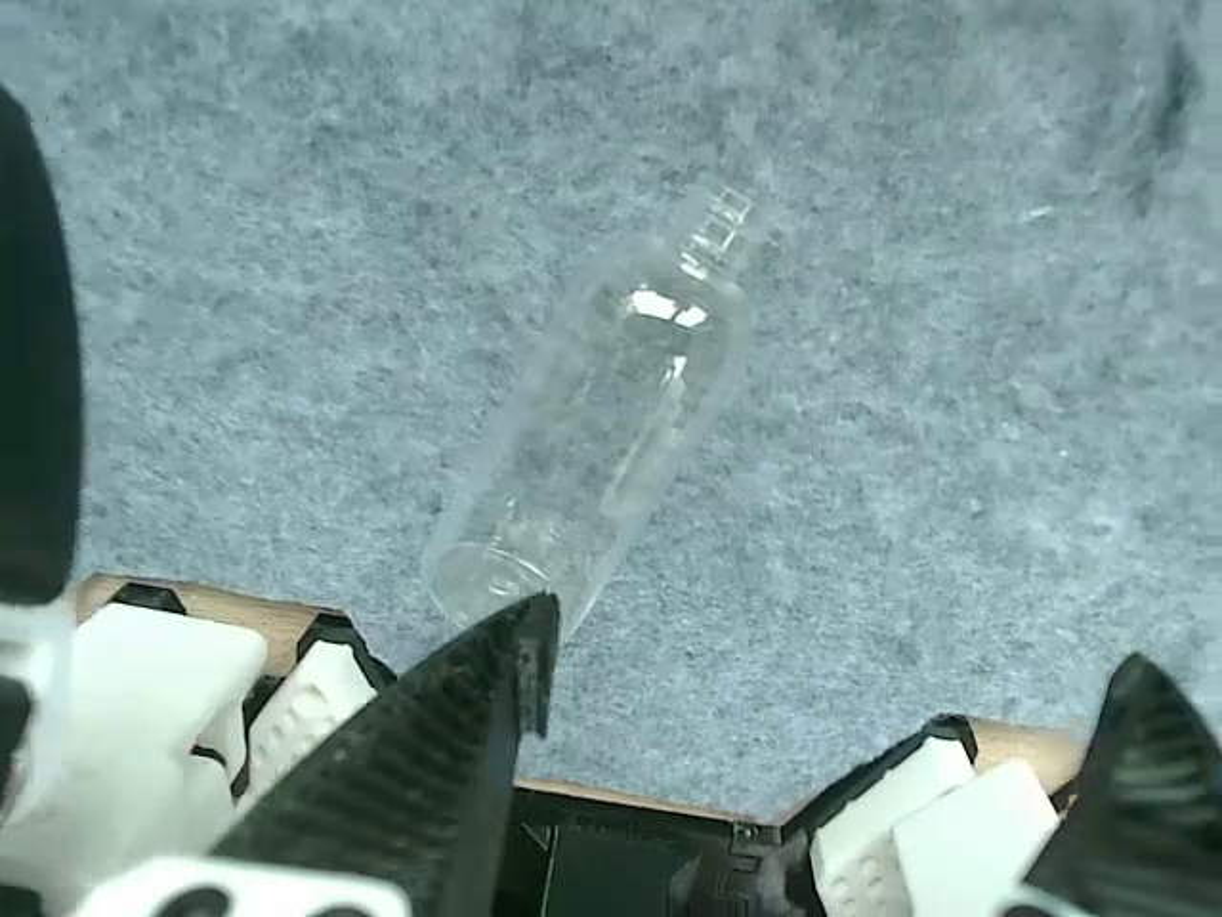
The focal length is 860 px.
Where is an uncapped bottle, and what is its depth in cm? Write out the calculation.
Position in the image: (608, 426)
Opposite edges: (528, 367), (683, 457)
Span in the image = sqrt((683 - 528)^2 + (457 - 367)^2) = 179 px
Real span ≈ 4.5 cm
Distance from the camera = focal length * real span / span in the image = 860 * 4.5 / 179 = 21.6 cm
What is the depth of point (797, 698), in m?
0.241
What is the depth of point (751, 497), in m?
0.221
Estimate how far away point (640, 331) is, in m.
0.207
